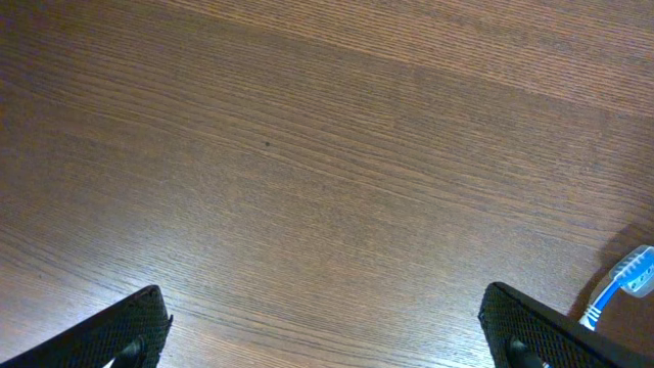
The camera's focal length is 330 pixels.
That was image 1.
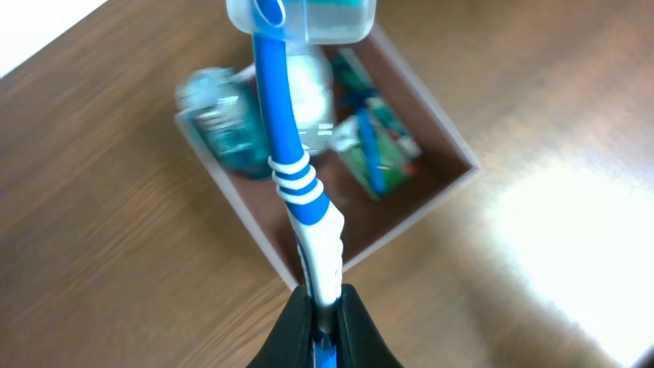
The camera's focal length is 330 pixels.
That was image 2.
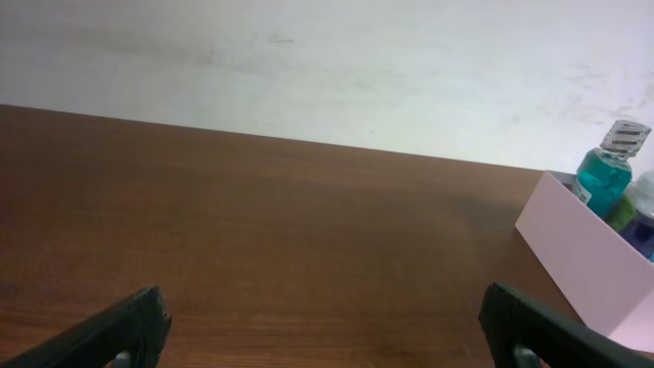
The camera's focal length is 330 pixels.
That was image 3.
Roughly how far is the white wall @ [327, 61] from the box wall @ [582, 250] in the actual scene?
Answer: about 0.442m
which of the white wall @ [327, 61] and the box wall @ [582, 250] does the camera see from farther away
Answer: the white wall
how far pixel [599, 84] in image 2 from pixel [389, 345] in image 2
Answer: about 0.401m
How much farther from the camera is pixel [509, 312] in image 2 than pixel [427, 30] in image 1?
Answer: 0.106m
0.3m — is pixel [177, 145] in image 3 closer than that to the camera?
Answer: nope
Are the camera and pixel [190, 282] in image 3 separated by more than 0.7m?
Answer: nope
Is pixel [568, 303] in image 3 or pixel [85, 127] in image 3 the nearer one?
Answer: pixel [568, 303] in image 3
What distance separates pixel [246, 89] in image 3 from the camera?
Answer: about 0.577m
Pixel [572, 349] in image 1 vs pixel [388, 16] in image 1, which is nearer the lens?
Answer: pixel [572, 349] in image 1
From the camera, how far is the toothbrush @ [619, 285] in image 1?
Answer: about 0.254m
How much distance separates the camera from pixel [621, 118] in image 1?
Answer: about 0.252m
